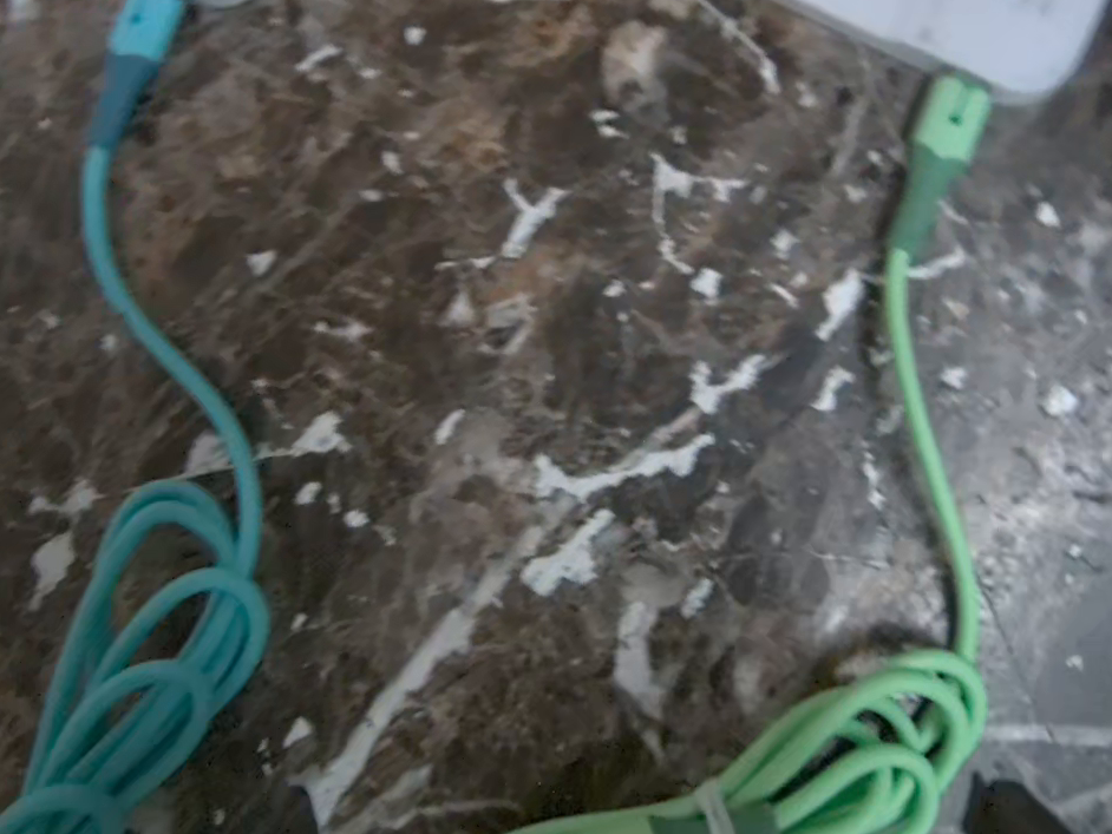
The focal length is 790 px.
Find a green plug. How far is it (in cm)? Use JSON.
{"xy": [952, 118], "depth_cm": 14.6}
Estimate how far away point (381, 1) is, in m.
0.159
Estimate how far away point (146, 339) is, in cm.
15.3
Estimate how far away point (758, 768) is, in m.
0.137
